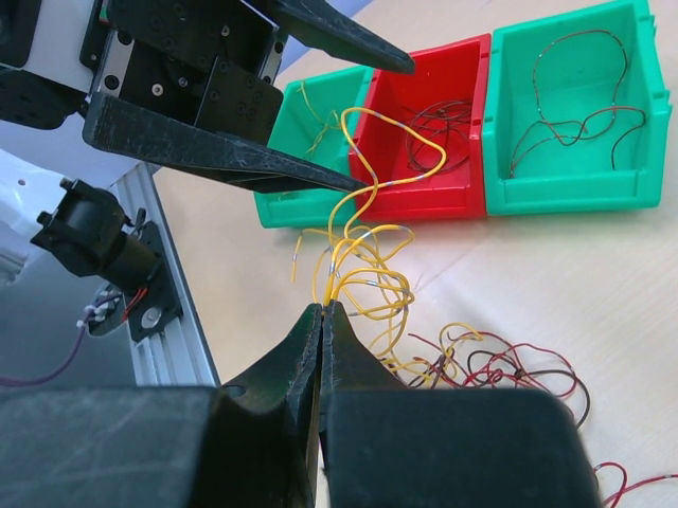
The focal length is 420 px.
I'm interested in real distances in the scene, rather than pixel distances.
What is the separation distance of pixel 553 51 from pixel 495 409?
44.5cm

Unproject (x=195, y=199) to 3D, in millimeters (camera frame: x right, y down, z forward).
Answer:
(-212, -84, 610)

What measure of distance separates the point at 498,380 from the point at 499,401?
302 mm

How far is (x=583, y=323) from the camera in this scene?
11.87 inches

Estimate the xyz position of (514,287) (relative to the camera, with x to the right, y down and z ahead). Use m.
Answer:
(0.140, 0.025, 0.338)

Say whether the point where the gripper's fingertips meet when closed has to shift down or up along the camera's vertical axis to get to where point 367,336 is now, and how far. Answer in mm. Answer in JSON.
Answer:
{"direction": "down", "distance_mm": 51}

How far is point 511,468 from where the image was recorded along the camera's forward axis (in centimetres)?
3.0

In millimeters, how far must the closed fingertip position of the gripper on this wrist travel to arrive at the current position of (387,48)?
123

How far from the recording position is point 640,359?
275 mm

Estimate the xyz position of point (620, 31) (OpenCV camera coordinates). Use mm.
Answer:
(240, -194, 355)

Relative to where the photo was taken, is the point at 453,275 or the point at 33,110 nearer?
the point at 33,110

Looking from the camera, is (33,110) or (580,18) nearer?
(33,110)

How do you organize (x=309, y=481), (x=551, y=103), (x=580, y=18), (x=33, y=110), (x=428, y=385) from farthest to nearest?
(x=551, y=103), (x=580, y=18), (x=428, y=385), (x=33, y=110), (x=309, y=481)

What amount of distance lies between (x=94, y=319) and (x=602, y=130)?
0.628m

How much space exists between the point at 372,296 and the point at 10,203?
0.365m

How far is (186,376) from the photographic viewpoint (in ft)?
1.417

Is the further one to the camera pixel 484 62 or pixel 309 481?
pixel 484 62

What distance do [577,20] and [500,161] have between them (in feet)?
0.469

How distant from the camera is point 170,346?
0.467 metres

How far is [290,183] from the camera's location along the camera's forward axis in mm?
233

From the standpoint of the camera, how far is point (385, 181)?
445mm

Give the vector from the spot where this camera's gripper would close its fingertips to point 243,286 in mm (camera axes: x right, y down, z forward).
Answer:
(-105, 14, 323)

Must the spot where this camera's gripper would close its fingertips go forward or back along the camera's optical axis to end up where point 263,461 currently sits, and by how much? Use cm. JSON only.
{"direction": "back", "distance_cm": 10.0}

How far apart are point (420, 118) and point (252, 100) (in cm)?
30.2

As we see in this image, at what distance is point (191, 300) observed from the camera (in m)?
0.498

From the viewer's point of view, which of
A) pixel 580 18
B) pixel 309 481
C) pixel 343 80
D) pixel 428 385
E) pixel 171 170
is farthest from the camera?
pixel 171 170

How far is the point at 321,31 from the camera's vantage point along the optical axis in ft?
0.619
